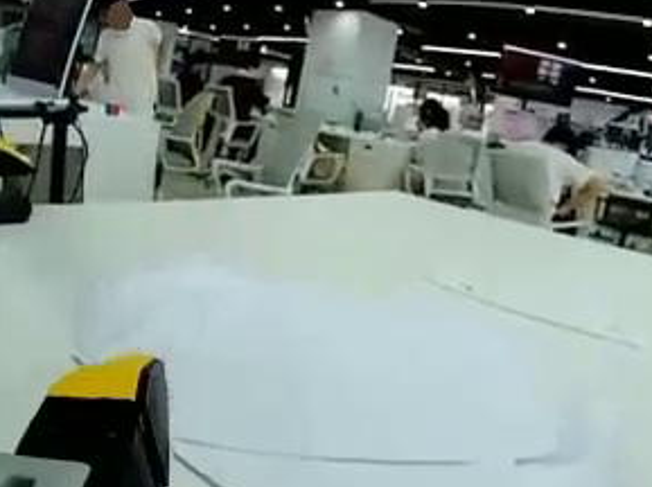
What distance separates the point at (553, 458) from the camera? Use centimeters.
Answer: 27.6 cm
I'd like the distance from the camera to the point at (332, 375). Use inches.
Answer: 14.8 in
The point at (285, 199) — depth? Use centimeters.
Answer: 100.2 cm
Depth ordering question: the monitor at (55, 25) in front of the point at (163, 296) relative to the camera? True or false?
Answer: false
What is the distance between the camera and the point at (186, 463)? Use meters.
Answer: 0.252 m
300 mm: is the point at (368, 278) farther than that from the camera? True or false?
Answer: true
